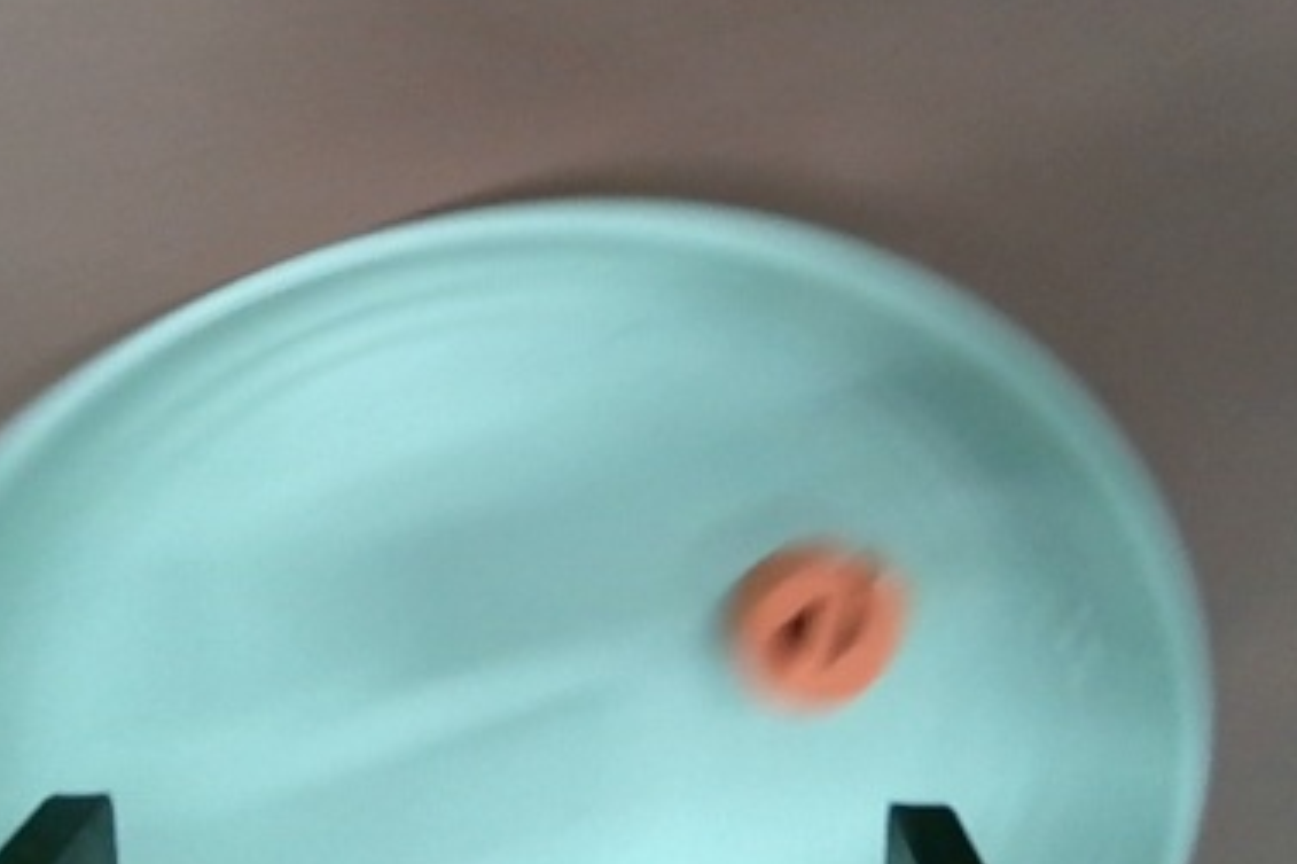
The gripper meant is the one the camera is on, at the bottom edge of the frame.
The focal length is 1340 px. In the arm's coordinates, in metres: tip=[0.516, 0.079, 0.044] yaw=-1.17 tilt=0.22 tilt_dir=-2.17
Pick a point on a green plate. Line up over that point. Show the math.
Green plate: at (352, 569)
Going straight down, the gripper lands at: (493, 657)
Error right in the picture ≈ -0.020 m
Error up in the picture ≈ 0.017 m
Picture right, in the arm's axes = (cos(yaw), sin(yaw)) = (cos(-1.17), sin(-1.17)) = (0.390, -0.921)
Picture up, in the arm's axes = (-sin(yaw), cos(yaw)) = (0.921, 0.390)
Move = error right × picture right + error up × picture up = -0.020 × (0.390, -0.921) + 0.017 × (0.921, 0.390) = (0.008, 0.025) m
Goal = tip + move = (0.516, 0.079) + (0.008, 0.025) = (0.524, 0.104) m
Length of the move = √(0.008² + 0.025²) = 0.026 m
Lined up to begin with (within 0.02 m)? 0.026 ≥ 0.02, so no
